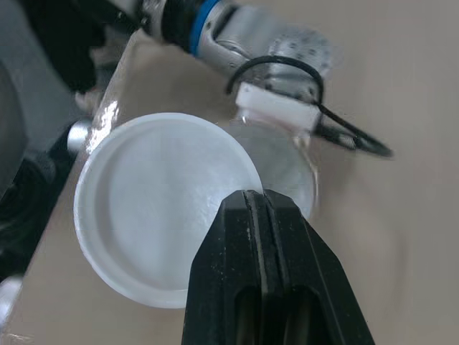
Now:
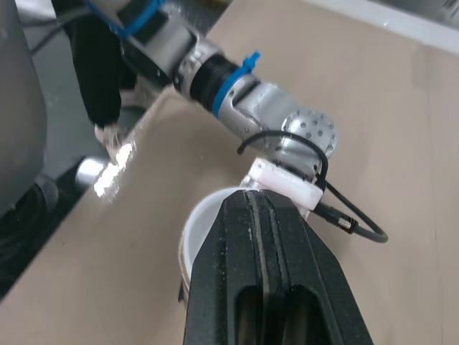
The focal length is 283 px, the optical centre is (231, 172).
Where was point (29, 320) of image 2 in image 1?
[56, 284]
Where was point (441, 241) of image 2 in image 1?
[443, 145]
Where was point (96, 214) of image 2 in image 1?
hidden
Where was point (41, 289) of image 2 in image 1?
[59, 255]
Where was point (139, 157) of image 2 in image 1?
[124, 112]
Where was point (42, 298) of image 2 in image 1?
[63, 263]
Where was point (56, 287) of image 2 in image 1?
[73, 251]
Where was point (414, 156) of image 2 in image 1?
[411, 62]
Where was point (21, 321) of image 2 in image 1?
[49, 285]
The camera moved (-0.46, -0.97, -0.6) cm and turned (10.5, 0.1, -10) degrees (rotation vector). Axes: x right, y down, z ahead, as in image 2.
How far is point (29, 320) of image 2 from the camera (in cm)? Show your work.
Same point in image 1: (56, 284)
Lens distortion: small
Without the rotation = (56, 284) rotated by (-10.5, -0.1, 10) degrees = (17, 313)
Parallax in x = 17 - 29 = -12 px
Pixels from centre = 17 - 231 = -214 px
Depth = (focal length × move right - pixels from centre × move ahead) / parallax = (283 × (-0.46) - (-214) × (-0.6)) / (-12) = (-130.18 - 128.4) / (-12) = -258.58 / (-12) = 21.5 cm
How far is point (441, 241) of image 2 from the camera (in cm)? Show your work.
Same point in image 1: (443, 145)
Lens distortion: small
Without the rotation = (443, 145) rotated by (-10.5, -0.1, 10) degrees = (442, 234)
Parallax in y = 234 - 241 = -7 px, too small to triangulate
Estimated depth ≈ 31.5 cm
